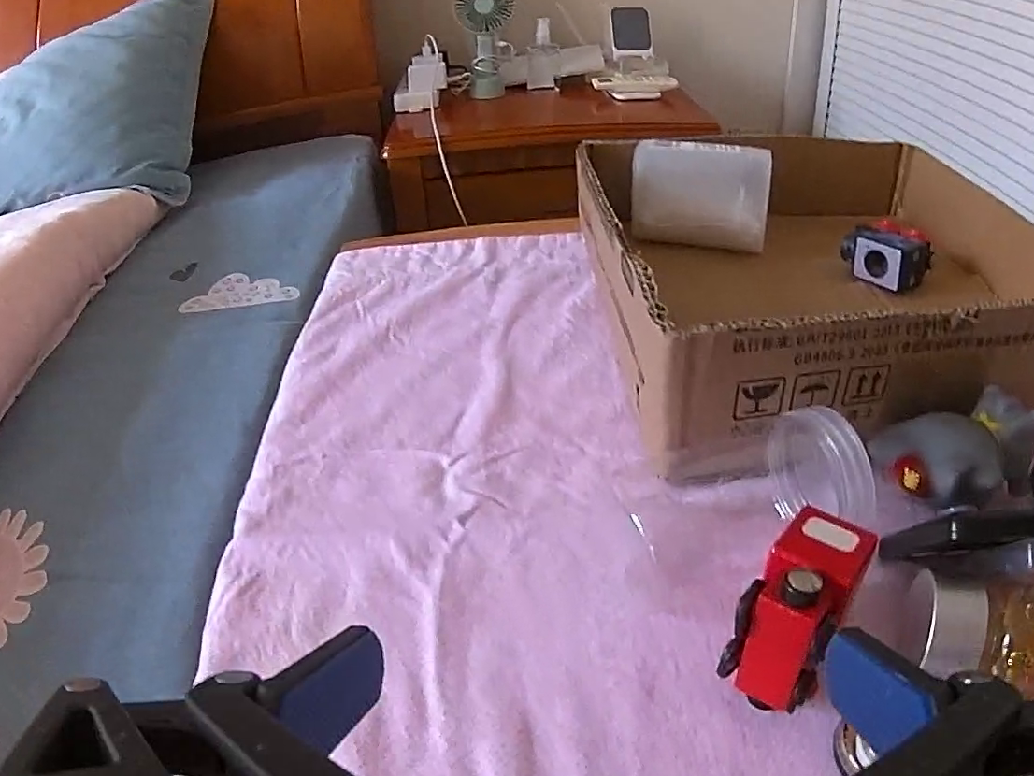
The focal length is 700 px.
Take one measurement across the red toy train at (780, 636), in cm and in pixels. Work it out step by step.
Physical size ≈ 6.4 cm
Opposite edges: (752, 703), (833, 516)
Size in pixels = √((833 - 752)² + (703 - 516)²) = 204 px
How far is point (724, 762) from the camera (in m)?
0.20
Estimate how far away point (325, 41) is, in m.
0.86
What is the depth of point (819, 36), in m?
1.14
